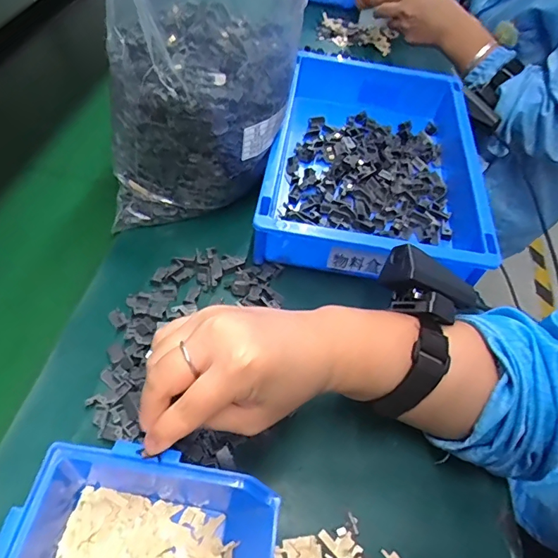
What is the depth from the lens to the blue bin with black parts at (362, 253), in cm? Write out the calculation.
Opposite edges: (252, 225), (494, 225)
Actual size across the line of sight ≈ 26.1 cm
Size in pixels = 494 − 252 = 242 px
Focal length ≈ 460 px
Depth = focal length × actual size ÷ size in pixels = 460 × 26.1 ÷ 242 = 49.6 cm
